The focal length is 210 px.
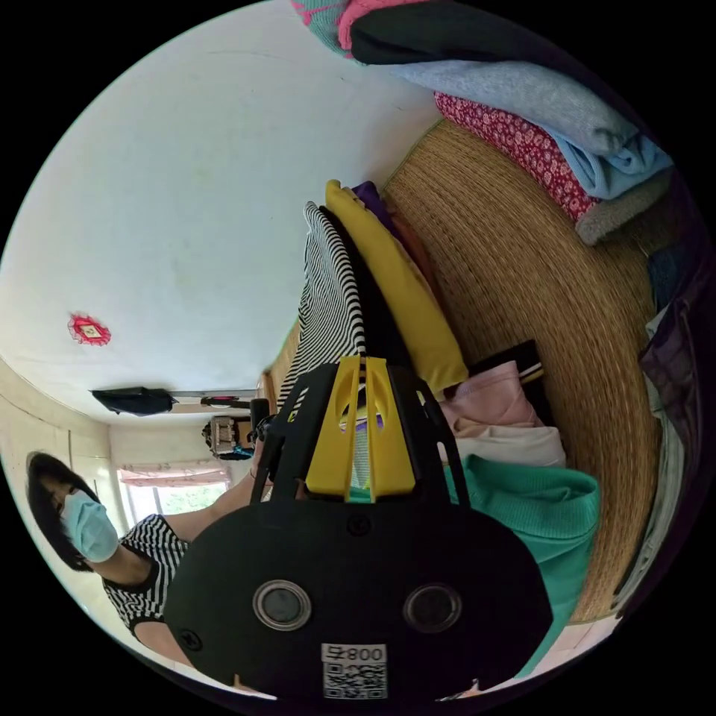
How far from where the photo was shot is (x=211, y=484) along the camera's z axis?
2833mm

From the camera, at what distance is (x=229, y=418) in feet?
9.079
